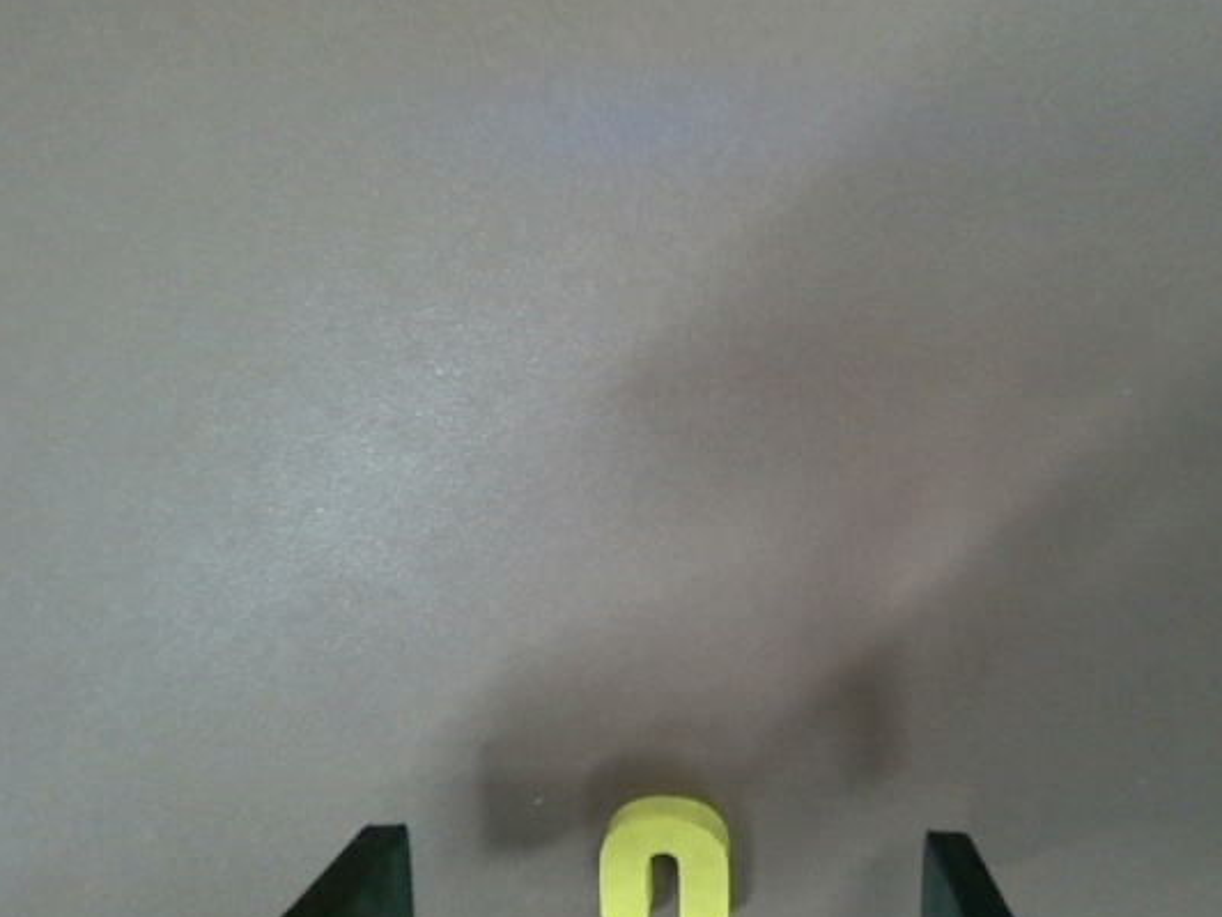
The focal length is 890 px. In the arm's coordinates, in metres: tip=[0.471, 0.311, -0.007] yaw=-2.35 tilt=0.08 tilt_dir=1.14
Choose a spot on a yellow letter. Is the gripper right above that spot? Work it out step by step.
Yellow letter: at (685, 830)
Where the gripper would land: (675, 853)
Offset right in the image ≈ 0.003 m
Offset up in the image ≈ 0.008 m
Image right, in the arm's axes = (cos(yaw), sin(yaw)) = (cos(-2.35), sin(-2.35)) = (-0.703, -0.711)
Image up, in the arm's axes = (-sin(yaw), cos(yaw)) = (0.711, -0.703)
Move = offset right × image right + offset up × image up = 0.003 × (-0.703, -0.711) + 0.008 × (0.711, -0.703) = (0.004, -0.008) m
Target = tip + move = (0.471, 0.311) + (0.004, -0.008) = (0.475, 0.303) m
Distance to move = √(0.004² + (-0.008)²) = 0.009 m
Lined up (within 0.02 m)? 0.009 < 0.02, so yes
